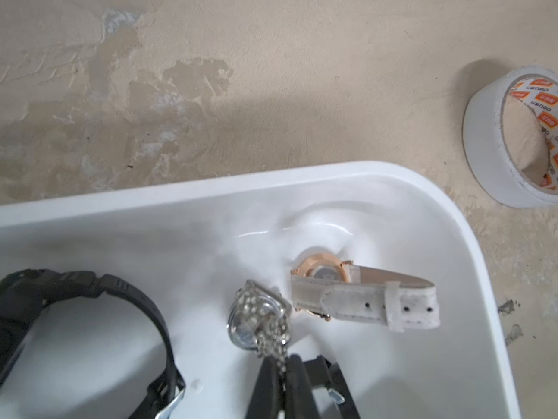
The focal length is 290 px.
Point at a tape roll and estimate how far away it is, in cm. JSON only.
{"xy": [534, 84], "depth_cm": 20.3}
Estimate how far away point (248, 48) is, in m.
0.171
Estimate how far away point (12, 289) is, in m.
0.098
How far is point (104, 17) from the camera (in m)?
0.153
